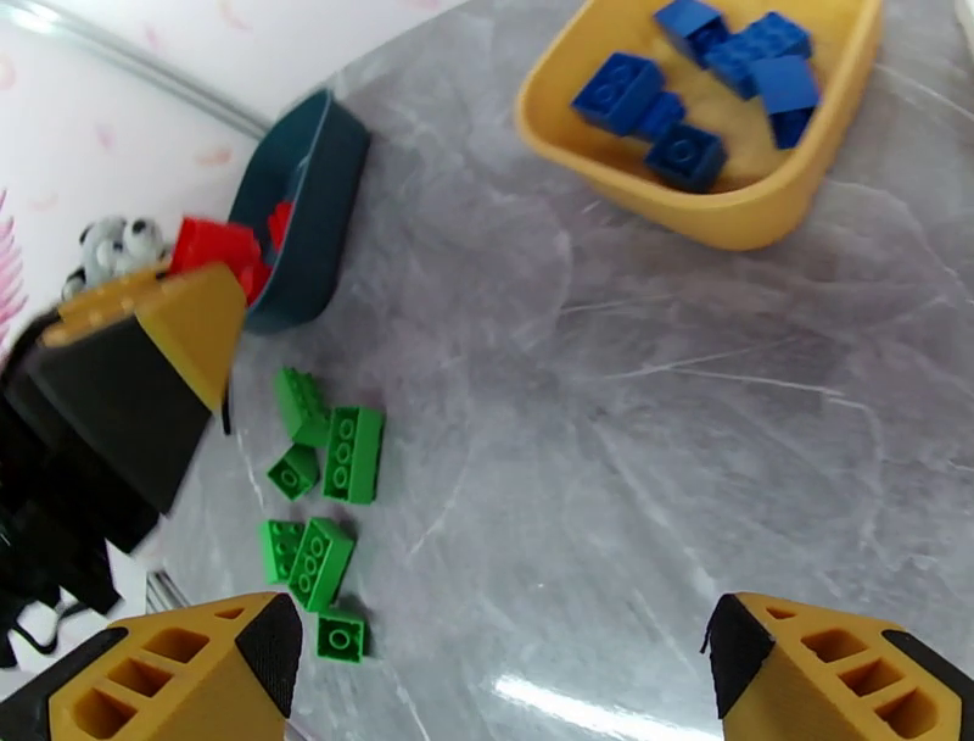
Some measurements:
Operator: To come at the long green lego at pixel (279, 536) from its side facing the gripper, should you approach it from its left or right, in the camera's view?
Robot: Right
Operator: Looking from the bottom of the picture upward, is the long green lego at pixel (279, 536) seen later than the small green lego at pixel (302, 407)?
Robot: No
